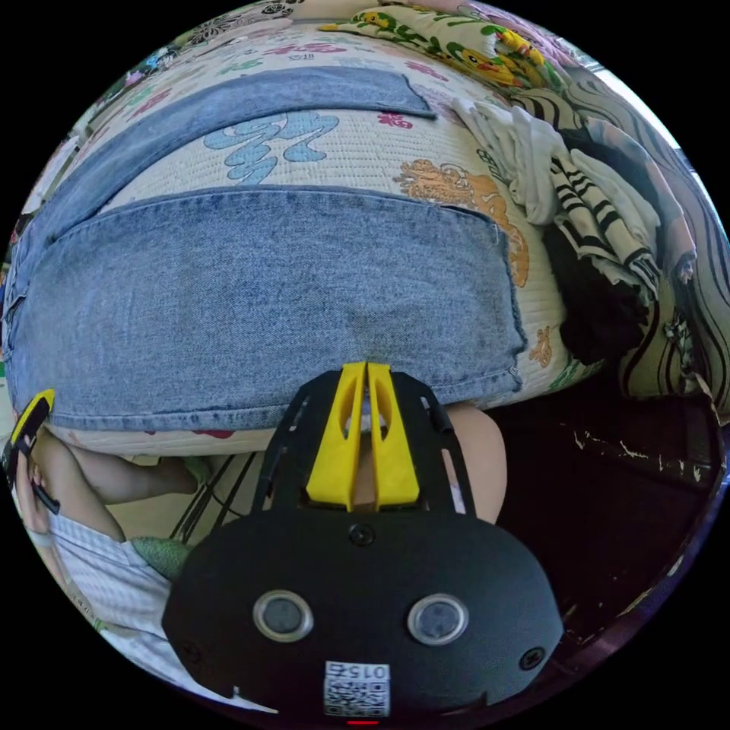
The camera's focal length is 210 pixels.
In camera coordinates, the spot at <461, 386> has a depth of 21 cm.
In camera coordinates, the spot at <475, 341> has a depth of 22 cm.
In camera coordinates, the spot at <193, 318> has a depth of 15 cm.
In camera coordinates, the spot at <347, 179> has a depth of 18 cm.
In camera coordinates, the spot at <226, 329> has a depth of 16 cm.
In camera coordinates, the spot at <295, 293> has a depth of 17 cm.
